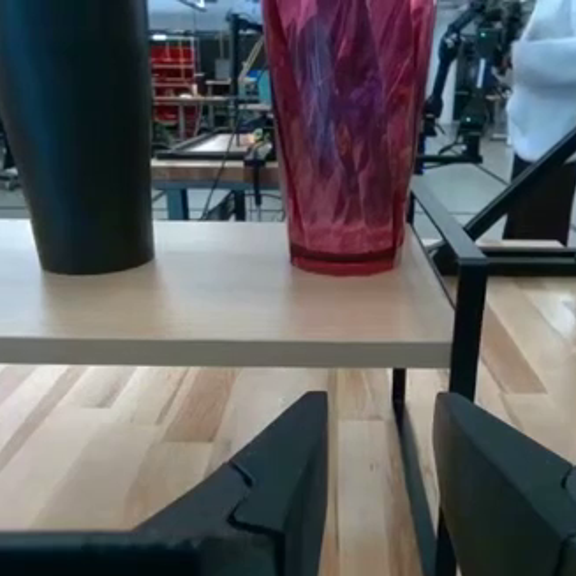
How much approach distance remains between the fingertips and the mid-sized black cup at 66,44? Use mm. 172 millimeters
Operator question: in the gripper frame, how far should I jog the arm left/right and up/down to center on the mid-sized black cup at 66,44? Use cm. left by 12.8 centimeters, up by 8.4 centimeters
